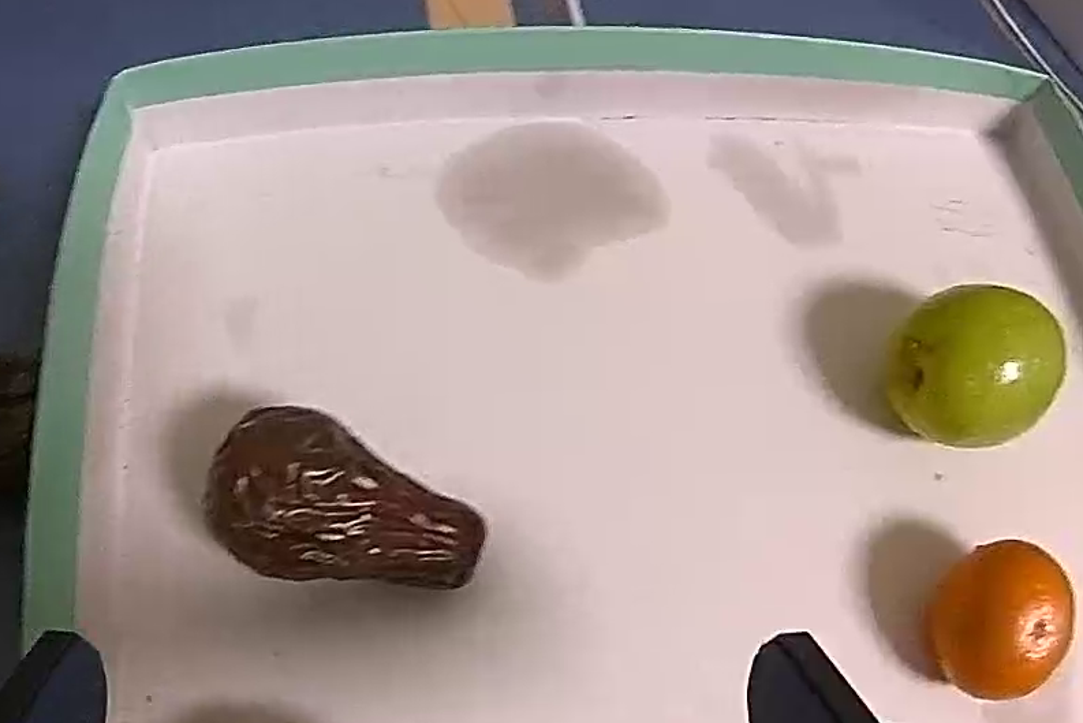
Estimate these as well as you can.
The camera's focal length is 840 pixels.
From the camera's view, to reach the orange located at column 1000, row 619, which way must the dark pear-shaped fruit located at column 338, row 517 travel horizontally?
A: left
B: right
B: right
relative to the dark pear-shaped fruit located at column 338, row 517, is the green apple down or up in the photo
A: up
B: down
A: up
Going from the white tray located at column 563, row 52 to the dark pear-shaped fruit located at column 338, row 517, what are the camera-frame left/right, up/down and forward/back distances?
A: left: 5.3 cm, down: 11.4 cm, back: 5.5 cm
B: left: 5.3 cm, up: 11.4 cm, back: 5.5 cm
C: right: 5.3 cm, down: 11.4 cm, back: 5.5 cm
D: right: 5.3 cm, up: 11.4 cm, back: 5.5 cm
A: left: 5.3 cm, down: 11.4 cm, back: 5.5 cm
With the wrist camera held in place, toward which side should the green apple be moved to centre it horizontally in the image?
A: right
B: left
B: left
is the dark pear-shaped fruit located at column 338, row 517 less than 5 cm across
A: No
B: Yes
B: Yes
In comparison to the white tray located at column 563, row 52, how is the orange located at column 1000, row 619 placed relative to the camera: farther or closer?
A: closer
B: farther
A: closer
